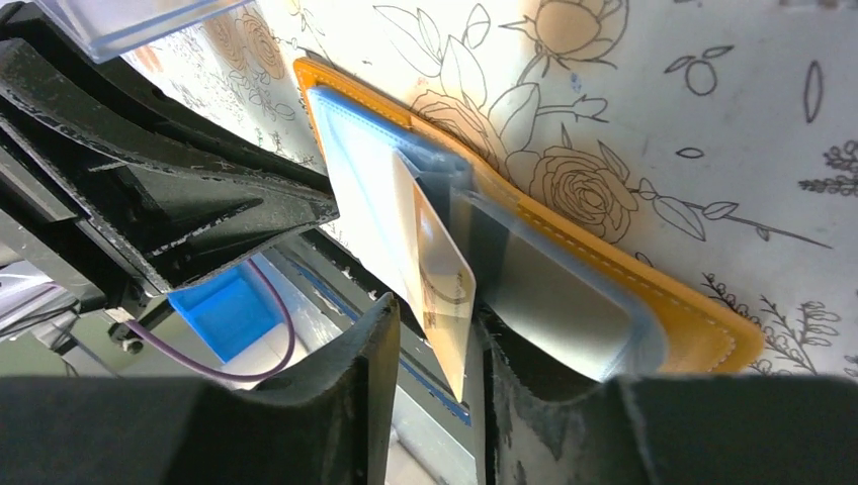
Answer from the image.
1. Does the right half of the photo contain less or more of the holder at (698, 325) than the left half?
more
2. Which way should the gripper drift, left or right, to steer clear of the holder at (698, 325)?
left
